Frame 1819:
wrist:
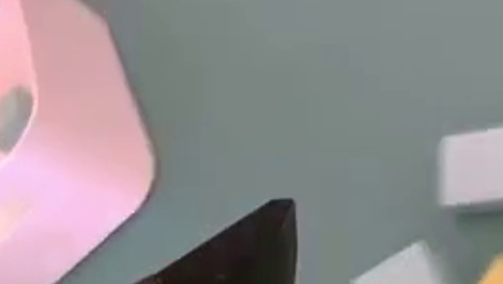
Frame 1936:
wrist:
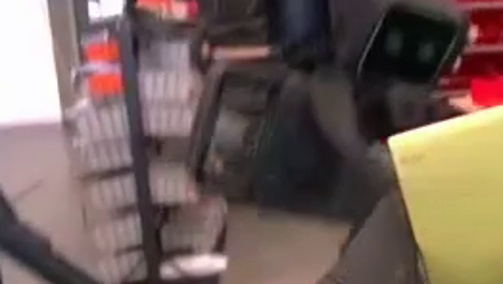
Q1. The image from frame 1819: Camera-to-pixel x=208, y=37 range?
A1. Depth: 38 centimeters.

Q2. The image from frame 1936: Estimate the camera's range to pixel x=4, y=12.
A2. Its depth is about 476 centimeters.

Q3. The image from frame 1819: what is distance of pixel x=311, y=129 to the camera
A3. Roughly 30 centimeters.

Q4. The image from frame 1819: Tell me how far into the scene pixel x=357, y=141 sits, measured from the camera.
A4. That's 28 centimeters.

